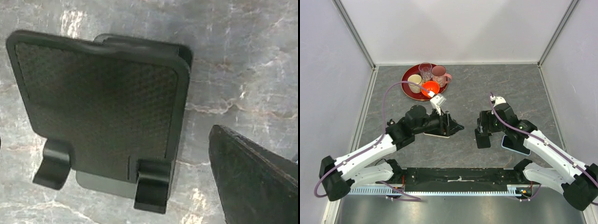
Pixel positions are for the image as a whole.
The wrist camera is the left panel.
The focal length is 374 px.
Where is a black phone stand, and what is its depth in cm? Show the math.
Position in the image: (100, 105)
Edge pixels: (24, 104), (181, 131)
Span in the image = √((181 − 24)² + (131 − 104)²) = 159 px
Real span ≈ 6.8 cm
Distance from the camera = focal length × real span ÷ span in the image = 374 × 6.8 ÷ 159 = 16.0 cm
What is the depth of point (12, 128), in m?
0.29
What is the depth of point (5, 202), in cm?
30.1
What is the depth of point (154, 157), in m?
0.16
